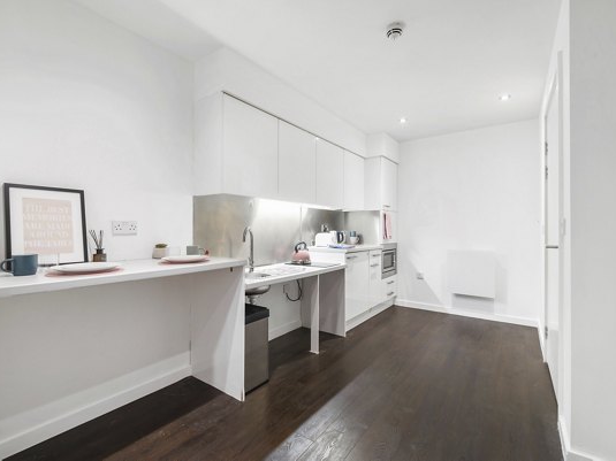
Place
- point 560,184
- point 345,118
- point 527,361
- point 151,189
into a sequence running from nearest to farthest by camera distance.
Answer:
point 560,184
point 151,189
point 527,361
point 345,118

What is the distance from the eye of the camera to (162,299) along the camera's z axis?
7.51 ft

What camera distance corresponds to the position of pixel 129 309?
6.83 ft

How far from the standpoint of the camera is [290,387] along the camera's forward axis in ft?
7.58

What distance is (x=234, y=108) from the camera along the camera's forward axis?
242cm

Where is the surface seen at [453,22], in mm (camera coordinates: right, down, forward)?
(949, -1370, 2082)

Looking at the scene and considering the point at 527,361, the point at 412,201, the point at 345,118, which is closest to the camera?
the point at 527,361

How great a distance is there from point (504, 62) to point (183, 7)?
97.4 inches

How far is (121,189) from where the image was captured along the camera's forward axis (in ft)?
6.73

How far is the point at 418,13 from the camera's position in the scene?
1.99 meters

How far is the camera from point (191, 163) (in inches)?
98.8

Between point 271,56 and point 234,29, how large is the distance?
16.1 inches

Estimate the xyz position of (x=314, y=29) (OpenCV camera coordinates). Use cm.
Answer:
(4, -139, 214)

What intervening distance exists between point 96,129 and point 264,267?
186 cm

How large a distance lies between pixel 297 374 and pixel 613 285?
2.03m

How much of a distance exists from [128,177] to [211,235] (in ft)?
2.57

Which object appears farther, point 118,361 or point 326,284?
point 326,284

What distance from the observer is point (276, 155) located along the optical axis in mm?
2872

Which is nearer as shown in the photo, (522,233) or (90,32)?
(90,32)

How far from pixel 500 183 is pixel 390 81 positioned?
224cm

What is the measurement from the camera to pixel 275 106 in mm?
2808

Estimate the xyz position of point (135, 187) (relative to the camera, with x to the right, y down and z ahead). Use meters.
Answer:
(-1.22, -0.30, 2.13)
